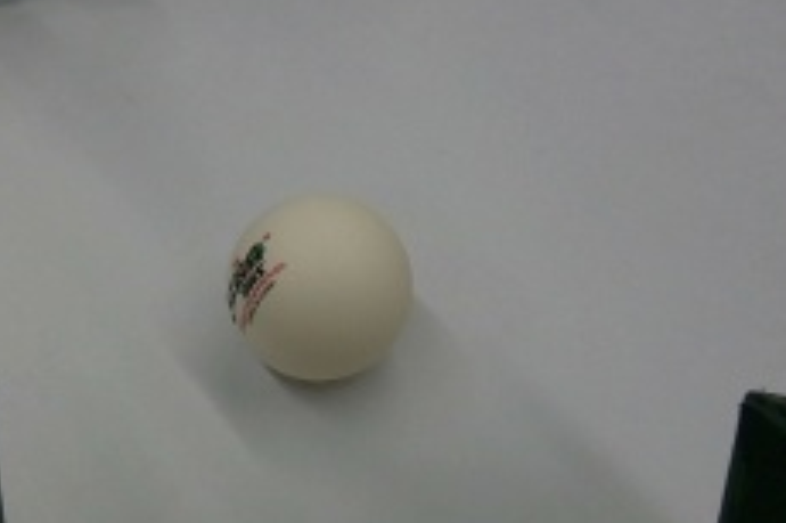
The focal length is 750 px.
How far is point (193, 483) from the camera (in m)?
0.156
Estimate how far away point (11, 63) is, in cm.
22.0
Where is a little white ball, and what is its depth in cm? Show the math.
Pixel: (319, 285)
Endpoints: (319, 196), (319, 381)
Size in the image = 381 - 196 = 185 px
Actual size ~ 3.8 cm
Depth = focal length * actual size / size in the image = 750 * 3.8 / 185 = 15.4 cm
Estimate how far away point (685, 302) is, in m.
0.188
